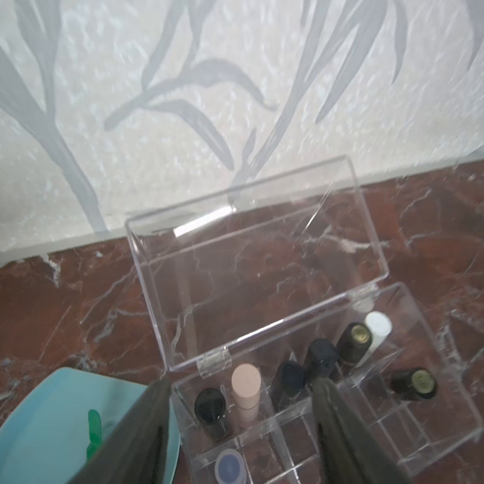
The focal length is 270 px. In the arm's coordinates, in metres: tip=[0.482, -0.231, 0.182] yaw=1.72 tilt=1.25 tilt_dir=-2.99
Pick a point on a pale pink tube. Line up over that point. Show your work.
Pale pink tube: at (245, 391)
Spot straight below the gripper: (241, 446)
Offset right in the picture ≈ 0.004 m
Offset up in the picture ≈ 0.024 m
Picture right, in the arm's axes = (cos(yaw), sin(yaw)) = (cos(1.72), sin(1.72)) = (-0.149, 0.989)
Picture up, in the arm's axes = (-sin(yaw), cos(yaw)) = (-0.989, -0.149)
Move = offset right · picture right + offset up · picture up = 0.004 · (-0.149, 0.989) + 0.024 · (-0.989, -0.149) = (-0.024, 0.000) m
Target = tip + move = (0.482, -0.231) + (-0.024, 0.000) = (0.458, -0.231) m
Length of the move = √((-0.024)² + 0.000²) = 0.024 m
Lined up to begin with (within 0.02 m)? 0.024 ≥ 0.02, so no
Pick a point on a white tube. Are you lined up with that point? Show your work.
White tube: at (378, 330)
Spot straight below the gripper: (241, 446)
Offset right in the picture ≈ 0.108 m
Offset up in the picture ≈ 0.070 m
Picture right, in the arm's axes = (cos(yaw), sin(yaw)) = (cos(1.72), sin(1.72)) = (-0.149, 0.989)
Picture up, in the arm's axes = (-sin(yaw), cos(yaw)) = (-0.989, -0.149)
Move = offset right · picture right + offset up · picture up = 0.108 · (-0.149, 0.989) + 0.070 · (-0.989, -0.149) = (-0.085, 0.096) m
Target = tip + move = (0.482, -0.231) + (-0.085, 0.096) = (0.397, -0.135) m
Length of the move = √((-0.085)² + 0.096²) = 0.128 m
Lined up (within 0.02 m)? 0.128 ≥ 0.02, so no
